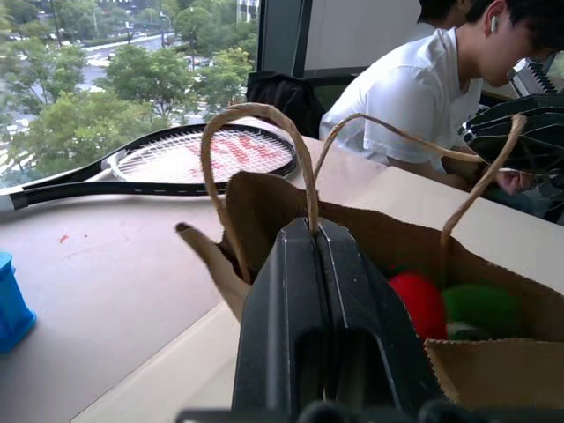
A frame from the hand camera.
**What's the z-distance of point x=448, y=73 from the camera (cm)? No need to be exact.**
78

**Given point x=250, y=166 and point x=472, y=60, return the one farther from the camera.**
point x=472, y=60

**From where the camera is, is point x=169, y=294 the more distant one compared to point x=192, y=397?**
Yes

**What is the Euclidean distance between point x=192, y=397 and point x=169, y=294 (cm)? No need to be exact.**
11

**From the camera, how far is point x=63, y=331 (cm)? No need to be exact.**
31

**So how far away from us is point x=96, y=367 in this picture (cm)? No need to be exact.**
28

